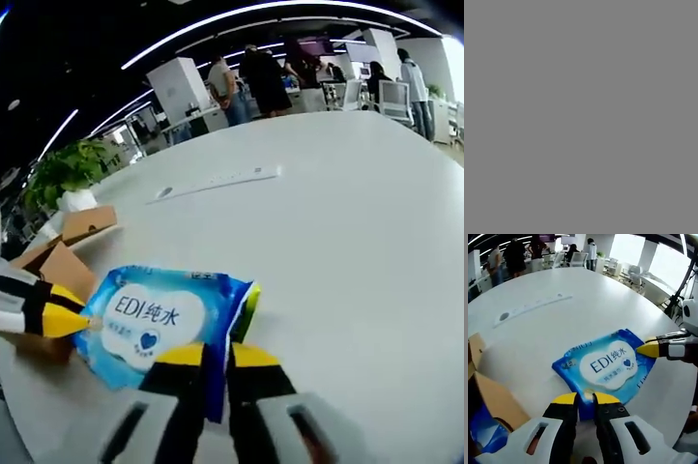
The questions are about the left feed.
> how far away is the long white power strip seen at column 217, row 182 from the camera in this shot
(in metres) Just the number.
0.385
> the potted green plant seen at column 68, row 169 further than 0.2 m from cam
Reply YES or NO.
YES.
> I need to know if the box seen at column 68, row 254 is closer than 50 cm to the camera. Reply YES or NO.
YES.
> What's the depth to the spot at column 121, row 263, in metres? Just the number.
0.282
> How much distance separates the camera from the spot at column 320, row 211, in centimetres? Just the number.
23.0
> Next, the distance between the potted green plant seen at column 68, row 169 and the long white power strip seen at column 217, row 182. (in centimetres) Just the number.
53.8
